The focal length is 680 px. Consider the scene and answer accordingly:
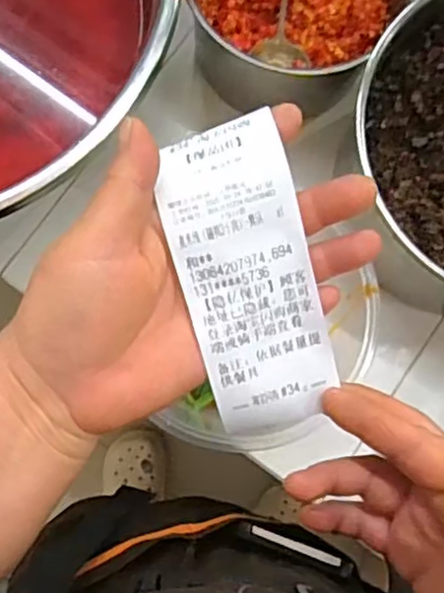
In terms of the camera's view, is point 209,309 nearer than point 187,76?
Yes

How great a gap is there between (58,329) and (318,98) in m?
0.37

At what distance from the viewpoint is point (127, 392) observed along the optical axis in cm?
27.2

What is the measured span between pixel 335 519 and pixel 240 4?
38.9cm

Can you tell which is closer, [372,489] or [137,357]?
[137,357]

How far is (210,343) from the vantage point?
0.29 meters

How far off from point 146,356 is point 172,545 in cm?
18.5

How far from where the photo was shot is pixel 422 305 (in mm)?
532

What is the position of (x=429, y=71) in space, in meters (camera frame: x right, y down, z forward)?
(0.139, -0.151, 0.466)

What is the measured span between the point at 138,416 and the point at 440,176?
1.027ft

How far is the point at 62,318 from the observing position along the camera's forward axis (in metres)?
0.25

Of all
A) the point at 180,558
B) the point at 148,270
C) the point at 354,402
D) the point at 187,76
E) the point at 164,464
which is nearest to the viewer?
the point at 148,270

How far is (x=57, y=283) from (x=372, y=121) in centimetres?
29.2

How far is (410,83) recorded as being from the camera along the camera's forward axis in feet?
1.53

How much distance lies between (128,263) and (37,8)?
0.35 metres

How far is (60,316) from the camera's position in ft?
0.83

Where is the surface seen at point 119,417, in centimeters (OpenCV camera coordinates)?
(-4.2, 4.9, 27.5)

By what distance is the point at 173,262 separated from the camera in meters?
0.28

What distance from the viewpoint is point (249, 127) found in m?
0.28

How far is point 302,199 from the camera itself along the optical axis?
0.28 meters

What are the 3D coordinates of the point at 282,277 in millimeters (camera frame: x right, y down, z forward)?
(25, -8, 289)

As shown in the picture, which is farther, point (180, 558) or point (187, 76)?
point (187, 76)

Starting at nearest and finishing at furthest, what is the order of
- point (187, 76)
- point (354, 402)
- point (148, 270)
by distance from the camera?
point (148, 270)
point (354, 402)
point (187, 76)
